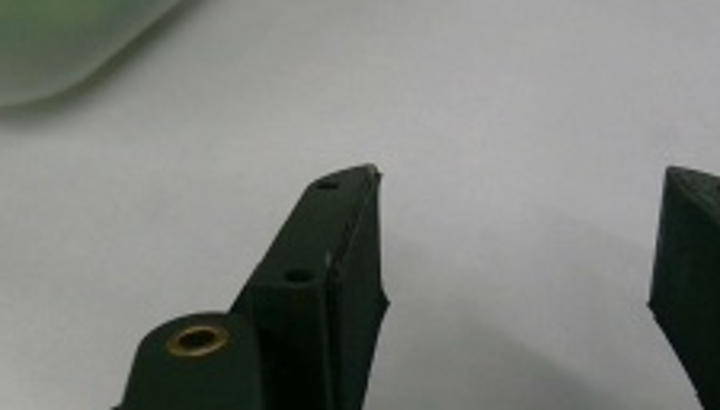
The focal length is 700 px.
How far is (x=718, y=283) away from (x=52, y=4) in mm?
125

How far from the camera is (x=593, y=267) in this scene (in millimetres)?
130

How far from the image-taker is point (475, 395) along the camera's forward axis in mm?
116

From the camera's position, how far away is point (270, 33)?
173mm

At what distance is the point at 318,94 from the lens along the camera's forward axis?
0.160m

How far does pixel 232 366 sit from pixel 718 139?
0.424 ft

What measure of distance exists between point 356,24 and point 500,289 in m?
0.082

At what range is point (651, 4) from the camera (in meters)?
0.180

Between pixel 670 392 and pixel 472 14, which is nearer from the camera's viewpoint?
pixel 670 392

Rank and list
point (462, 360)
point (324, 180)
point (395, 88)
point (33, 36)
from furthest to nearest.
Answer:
point (395, 88), point (33, 36), point (462, 360), point (324, 180)

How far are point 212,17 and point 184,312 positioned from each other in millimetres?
82

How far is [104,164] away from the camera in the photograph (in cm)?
14.8

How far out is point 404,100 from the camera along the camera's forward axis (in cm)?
15.8

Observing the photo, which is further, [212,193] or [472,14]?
[472,14]

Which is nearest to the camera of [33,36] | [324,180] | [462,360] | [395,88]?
[324,180]

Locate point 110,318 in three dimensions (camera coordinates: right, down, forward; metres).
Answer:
(-0.042, 0.020, 0.127)

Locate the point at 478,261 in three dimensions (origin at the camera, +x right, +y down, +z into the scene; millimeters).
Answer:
(23, 11, 132)

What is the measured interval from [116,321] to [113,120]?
0.162 feet

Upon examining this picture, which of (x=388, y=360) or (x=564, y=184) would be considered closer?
(x=388, y=360)

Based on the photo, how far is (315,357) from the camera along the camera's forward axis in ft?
0.237

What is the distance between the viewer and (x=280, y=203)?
0.141 meters

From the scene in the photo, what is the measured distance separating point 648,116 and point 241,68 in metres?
0.095

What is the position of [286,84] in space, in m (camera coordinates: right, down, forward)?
(-0.016, -0.027, 0.162)
